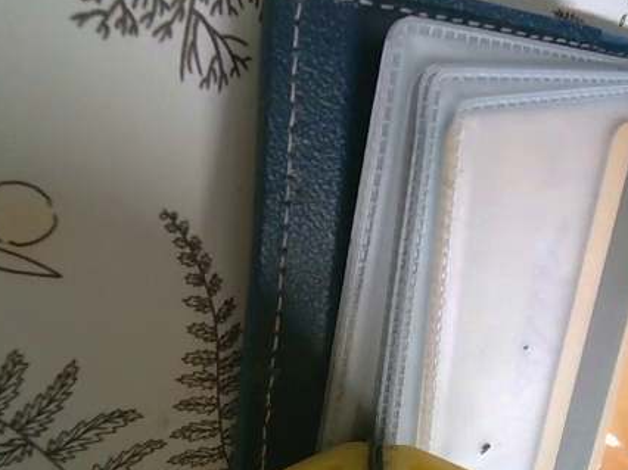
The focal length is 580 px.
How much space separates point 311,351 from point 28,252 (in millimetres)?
38

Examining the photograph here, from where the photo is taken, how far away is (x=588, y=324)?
0.102 meters

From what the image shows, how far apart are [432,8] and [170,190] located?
1.66 inches

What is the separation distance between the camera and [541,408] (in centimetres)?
10.3

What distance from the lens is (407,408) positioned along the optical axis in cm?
8.6

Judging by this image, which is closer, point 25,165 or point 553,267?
point 25,165

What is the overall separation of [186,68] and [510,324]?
62 millimetres

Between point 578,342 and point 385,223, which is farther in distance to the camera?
point 578,342

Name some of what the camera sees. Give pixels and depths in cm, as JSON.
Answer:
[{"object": "card holder", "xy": [288, 204], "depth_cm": 7.4}]

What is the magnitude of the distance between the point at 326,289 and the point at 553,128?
4.1cm

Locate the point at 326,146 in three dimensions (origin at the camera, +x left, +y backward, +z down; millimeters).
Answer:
(-2, -74, -11)

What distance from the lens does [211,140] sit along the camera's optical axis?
7.2 centimetres

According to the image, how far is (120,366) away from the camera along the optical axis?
7.4cm

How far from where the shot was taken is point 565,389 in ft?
0.345

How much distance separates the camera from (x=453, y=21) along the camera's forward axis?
3.07 inches

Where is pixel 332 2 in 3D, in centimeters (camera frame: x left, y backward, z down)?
(-0.2, -6.9, -2.8)

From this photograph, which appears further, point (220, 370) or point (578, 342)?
point (578, 342)

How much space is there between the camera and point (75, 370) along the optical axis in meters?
0.071
